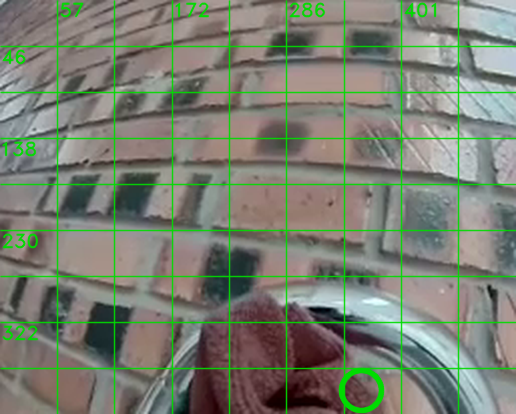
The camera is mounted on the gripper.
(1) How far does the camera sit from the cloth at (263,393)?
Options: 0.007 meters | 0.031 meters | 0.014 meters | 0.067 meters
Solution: 0.067 meters
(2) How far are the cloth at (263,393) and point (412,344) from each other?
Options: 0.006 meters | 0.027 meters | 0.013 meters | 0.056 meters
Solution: 0.056 meters
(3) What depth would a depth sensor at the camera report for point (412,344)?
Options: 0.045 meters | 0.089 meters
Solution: 0.089 meters
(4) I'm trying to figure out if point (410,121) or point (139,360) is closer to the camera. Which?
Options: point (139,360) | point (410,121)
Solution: point (139,360)
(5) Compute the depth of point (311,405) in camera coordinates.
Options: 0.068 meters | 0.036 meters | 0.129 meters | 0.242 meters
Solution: 0.068 meters
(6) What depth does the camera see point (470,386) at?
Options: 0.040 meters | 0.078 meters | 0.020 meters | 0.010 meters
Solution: 0.078 meters
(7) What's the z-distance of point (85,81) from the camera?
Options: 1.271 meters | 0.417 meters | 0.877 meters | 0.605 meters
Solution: 0.417 meters
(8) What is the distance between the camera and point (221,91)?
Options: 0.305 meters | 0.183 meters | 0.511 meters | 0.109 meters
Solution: 0.305 meters
